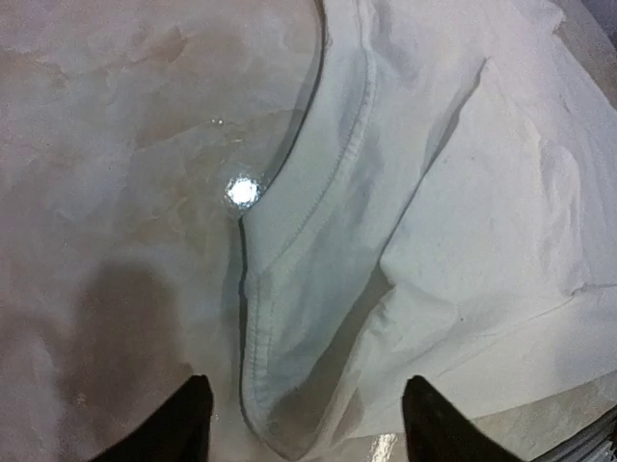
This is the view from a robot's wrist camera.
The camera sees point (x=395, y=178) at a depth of 6.1 inches.
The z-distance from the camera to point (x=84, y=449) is 3.8 inches.
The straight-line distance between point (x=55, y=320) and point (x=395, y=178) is 6.5 inches.
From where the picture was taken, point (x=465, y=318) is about 6.5 inches away.
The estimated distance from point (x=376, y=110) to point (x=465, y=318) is 4.8 inches.
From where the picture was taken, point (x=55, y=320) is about 4.0 inches away.
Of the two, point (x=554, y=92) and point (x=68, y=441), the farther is point (x=554, y=92).
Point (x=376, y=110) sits 6.1 inches from the camera.
